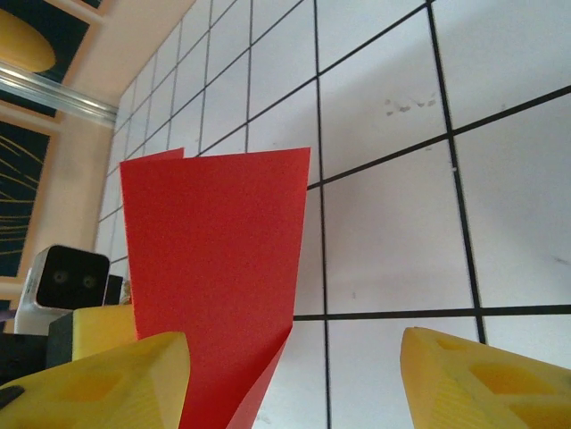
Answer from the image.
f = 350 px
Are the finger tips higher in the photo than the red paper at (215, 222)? No.
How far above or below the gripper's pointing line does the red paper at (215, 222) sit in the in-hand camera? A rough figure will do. 14 millimeters up.
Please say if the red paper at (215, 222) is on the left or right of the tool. Left for the red paper at (215, 222).
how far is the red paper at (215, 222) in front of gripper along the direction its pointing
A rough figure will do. Approx. 46 millimeters.
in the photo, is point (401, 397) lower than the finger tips Yes.
